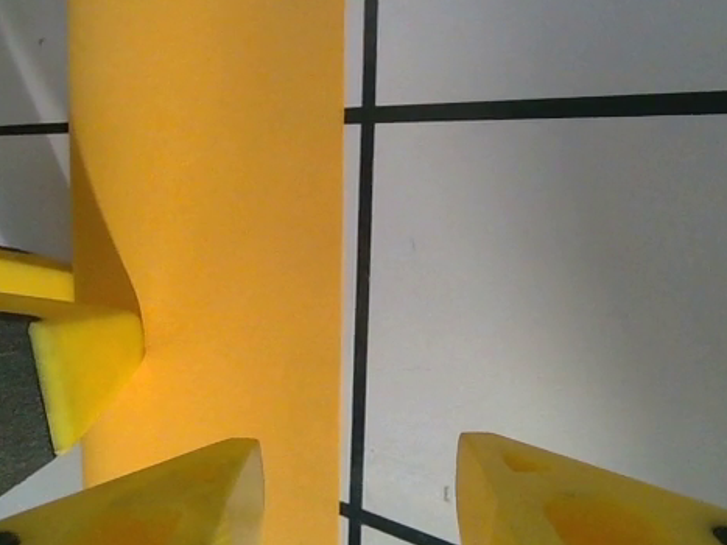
- the orange paper sheet @ (207, 86) side relative to gripper (left/right): Left
- the orange paper sheet @ (207, 86) axial distance ahead of gripper: 11 centimeters
- the orange paper sheet @ (207, 86) vertical offset from gripper line, end-effector frame: Up by 3 centimeters
